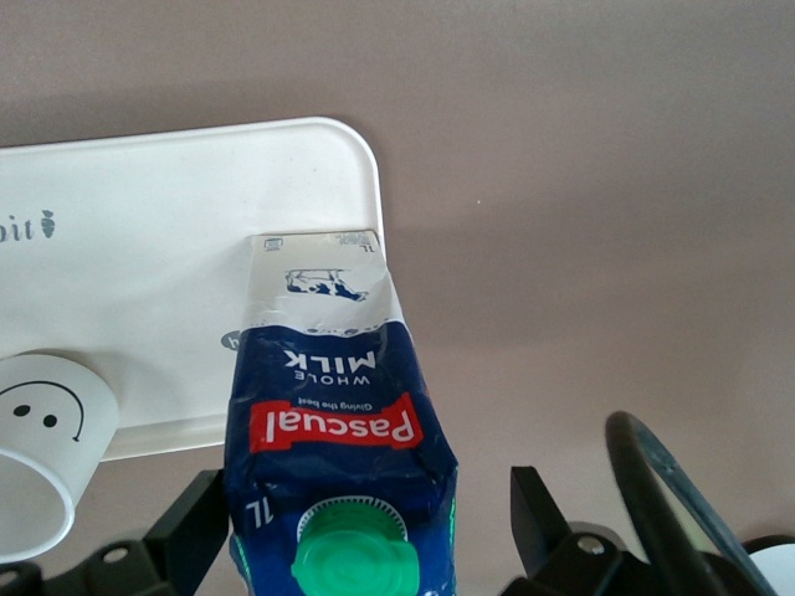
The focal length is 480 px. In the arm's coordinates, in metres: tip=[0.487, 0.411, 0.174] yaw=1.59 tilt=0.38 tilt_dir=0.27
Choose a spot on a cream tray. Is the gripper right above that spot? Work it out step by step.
Cream tray: pixel (163, 248)
Where the gripper would land: (368, 474)
Error right in the image: about -0.116 m
Error up in the image: about 0.022 m
Image right, in the arm's axes = (cos(yaw), sin(yaw)) = (cos(1.59), sin(1.59)) = (-0.019, 1.000)
Image up, in the arm's axes = (-sin(yaw), cos(yaw)) = (-1.000, -0.019)
Move = error right * image right + error up * image up = -0.116 * (-0.019, 1.000) + 0.022 * (-1.000, -0.019) = (-0.020, -0.116) m
Goal = tip + move = (0.487, 0.411) + (-0.020, -0.116) = (0.467, 0.295) m
Distance to move = sqrt((-0.020)^2 + (-0.116)^2) = 0.118 m
Lined up (within 0.02 m)? 0.118 >= 0.02, so no
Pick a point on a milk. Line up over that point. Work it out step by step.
Milk: pixel (337, 424)
Where the gripper would land: (368, 474)
Error right in the image: about -0.010 m
Error up in the image: about 0.024 m
Image right, in the arm's axes = (cos(yaw), sin(yaw)) = (cos(1.59), sin(1.59)) = (-0.019, 1.000)
Image up, in the arm's axes = (-sin(yaw), cos(yaw)) = (-1.000, -0.019)
Move = error right * image right + error up * image up = -0.010 * (-0.019, 1.000) + 0.024 * (-1.000, -0.019) = (-0.024, -0.010) m
Goal = tip + move = (0.487, 0.411) + (-0.024, -0.010) = (0.463, 0.401) m
Distance to move = sqrt((-0.024)^2 + (-0.010)^2) = 0.026 m
Lined up to begin with (within 0.02 m)? 0.026 >= 0.02, so no
